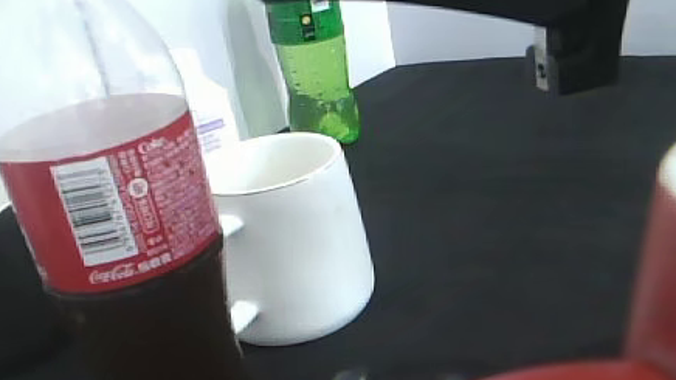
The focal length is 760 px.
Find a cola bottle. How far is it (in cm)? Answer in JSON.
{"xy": [89, 124], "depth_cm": 21.1}
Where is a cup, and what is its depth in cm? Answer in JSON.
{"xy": [298, 264], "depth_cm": 35.5}
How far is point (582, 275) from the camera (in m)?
0.390
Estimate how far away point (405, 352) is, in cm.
35.3
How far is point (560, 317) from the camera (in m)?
0.360
